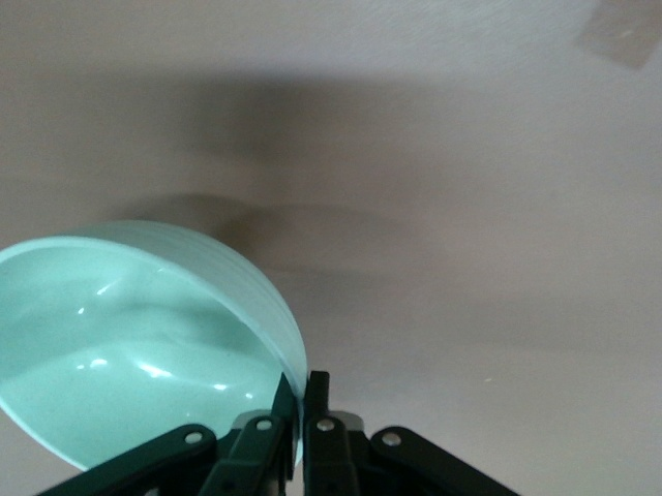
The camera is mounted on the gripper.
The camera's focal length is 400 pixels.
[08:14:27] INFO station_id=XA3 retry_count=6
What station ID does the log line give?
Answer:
The station ID in the log line is XA3.
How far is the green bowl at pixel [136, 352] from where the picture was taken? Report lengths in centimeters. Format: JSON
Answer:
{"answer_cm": 18.5}
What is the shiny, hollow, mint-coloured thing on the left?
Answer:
A bowl
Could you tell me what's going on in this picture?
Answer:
A black gripper is holding the rim of a pale mint-green bowl above a plain, light greyish surface with soft shadows on it.
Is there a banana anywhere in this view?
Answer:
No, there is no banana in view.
